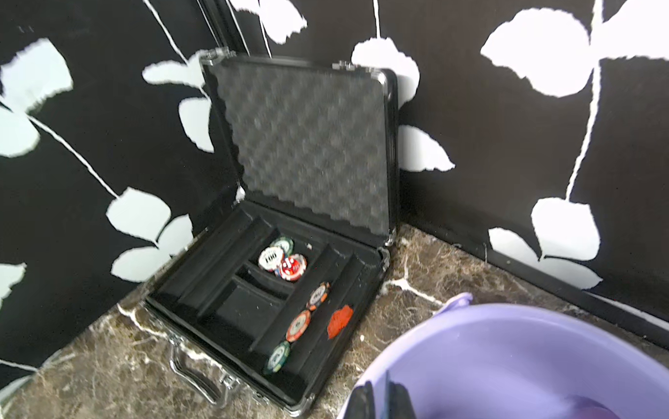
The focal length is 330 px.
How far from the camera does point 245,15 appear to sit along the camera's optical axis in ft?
1.699

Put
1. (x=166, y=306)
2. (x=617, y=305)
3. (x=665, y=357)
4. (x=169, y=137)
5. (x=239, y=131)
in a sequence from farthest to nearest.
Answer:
1. (x=169, y=137)
2. (x=239, y=131)
3. (x=166, y=306)
4. (x=617, y=305)
5. (x=665, y=357)

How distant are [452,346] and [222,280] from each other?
14.13 inches

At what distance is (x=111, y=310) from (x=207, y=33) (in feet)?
1.395

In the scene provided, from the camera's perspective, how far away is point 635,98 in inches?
9.04

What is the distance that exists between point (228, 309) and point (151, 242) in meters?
0.229

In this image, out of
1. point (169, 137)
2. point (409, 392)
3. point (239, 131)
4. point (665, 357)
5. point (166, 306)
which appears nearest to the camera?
point (409, 392)

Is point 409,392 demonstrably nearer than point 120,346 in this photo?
Yes

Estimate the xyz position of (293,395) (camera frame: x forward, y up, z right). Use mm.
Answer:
(353, -181, -40)

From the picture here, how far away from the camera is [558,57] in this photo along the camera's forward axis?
0.824 feet

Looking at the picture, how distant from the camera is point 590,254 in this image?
0.342m

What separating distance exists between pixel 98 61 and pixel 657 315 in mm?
747

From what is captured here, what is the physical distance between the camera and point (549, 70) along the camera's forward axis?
0.262 meters

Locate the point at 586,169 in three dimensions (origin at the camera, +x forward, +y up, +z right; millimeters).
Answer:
(289, 36, 244)

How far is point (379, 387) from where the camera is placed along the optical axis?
19.7 centimetres

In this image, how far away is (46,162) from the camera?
0.479m

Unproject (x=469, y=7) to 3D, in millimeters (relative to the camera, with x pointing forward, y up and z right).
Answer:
(279, 167, 121)

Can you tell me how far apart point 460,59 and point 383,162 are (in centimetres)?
12.7

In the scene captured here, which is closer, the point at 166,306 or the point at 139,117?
the point at 166,306

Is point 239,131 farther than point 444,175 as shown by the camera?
Yes

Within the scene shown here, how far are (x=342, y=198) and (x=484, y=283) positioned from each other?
0.212m

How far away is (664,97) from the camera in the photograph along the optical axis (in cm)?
21.6

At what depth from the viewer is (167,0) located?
0.503 meters
